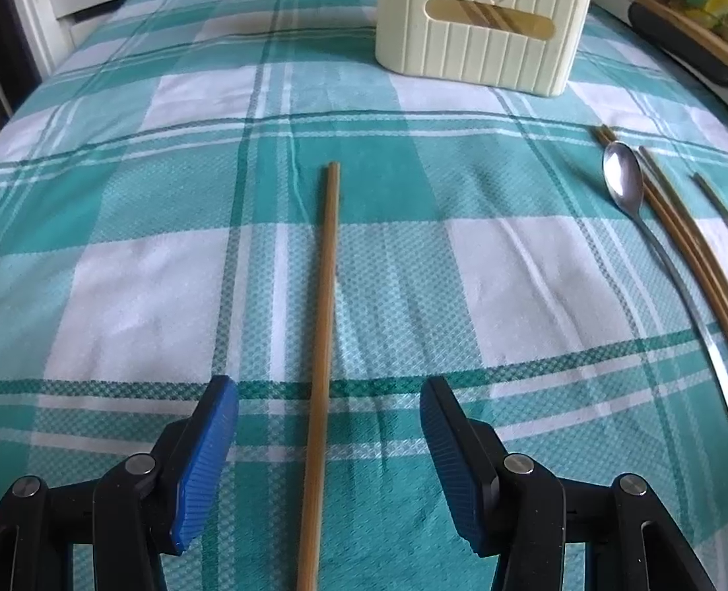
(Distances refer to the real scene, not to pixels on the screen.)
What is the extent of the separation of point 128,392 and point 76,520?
0.257ft

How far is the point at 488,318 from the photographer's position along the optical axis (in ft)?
0.522

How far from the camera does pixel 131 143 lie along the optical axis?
0.217 meters

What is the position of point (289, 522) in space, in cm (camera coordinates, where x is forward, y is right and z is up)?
(11.2, -2.2, -7.1)

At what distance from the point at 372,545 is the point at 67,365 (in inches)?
5.31

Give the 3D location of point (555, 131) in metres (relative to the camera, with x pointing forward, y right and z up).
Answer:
(0.246, 0.136, 0.112)

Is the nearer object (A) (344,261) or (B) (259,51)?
(A) (344,261)

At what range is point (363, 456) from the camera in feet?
0.413

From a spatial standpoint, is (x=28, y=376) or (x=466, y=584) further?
(x=28, y=376)

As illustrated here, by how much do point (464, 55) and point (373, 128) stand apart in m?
0.107

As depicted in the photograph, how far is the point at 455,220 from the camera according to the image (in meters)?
0.189

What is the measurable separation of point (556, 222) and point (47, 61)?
79.8 centimetres

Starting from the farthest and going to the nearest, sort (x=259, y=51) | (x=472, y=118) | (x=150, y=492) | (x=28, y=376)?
(x=259, y=51) → (x=472, y=118) → (x=28, y=376) → (x=150, y=492)

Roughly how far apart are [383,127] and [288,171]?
6.8 centimetres

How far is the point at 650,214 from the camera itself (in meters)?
0.206

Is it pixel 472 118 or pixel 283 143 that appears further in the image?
pixel 472 118

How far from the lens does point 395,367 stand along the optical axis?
14.5 centimetres

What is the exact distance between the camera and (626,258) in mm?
184

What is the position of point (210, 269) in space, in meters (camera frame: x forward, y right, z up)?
(0.164, -0.065, 0.011)

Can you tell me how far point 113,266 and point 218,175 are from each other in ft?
0.242

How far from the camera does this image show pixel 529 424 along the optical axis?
0.134 metres

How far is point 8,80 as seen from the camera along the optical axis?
455 mm

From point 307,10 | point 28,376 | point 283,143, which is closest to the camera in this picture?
point 28,376
